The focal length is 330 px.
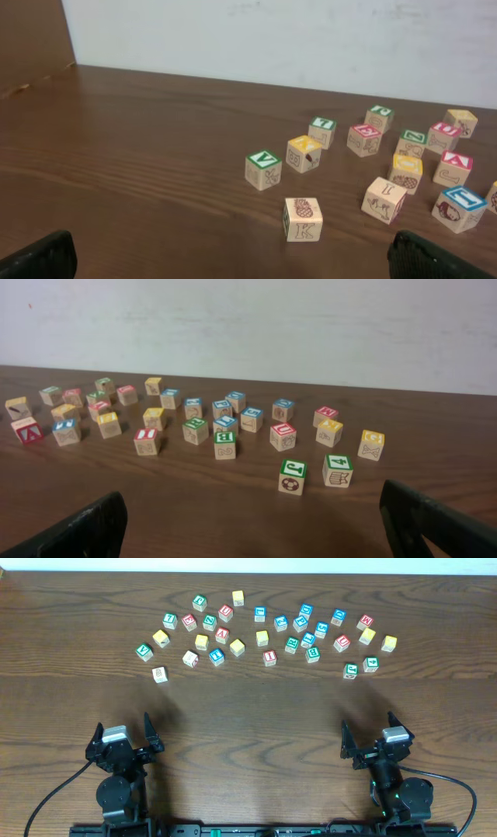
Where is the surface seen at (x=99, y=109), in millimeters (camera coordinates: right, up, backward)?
(-245, 49, -521)

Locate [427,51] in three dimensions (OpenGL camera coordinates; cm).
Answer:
(29.0, 14.4, -54.5)

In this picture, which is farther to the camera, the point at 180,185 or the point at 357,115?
the point at 357,115

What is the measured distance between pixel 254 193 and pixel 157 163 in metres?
0.129

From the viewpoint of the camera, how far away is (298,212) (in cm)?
30.0

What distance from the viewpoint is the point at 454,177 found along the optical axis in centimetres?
37.6

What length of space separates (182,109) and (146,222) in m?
0.251

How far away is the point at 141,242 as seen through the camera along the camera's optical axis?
0.983ft

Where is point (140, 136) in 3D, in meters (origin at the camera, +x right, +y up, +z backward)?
(-0.154, 0.004, -0.455)

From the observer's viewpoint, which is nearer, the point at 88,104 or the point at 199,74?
the point at 88,104

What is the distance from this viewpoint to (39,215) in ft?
1.053

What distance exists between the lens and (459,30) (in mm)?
520

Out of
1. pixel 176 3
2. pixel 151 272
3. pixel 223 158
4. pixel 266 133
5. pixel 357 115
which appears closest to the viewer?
pixel 151 272

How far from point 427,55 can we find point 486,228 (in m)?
0.317

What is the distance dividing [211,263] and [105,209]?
0.430 ft

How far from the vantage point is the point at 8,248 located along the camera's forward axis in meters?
0.285

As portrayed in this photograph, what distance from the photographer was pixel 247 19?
0.576 metres

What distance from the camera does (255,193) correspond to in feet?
1.187

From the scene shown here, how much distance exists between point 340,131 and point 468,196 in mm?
188

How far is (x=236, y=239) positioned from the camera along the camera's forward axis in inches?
12.16

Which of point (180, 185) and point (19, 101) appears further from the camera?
point (19, 101)

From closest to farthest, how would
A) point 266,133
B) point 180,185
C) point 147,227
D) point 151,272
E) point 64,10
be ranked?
1. point 151,272
2. point 147,227
3. point 180,185
4. point 266,133
5. point 64,10

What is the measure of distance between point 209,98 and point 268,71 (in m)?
0.130
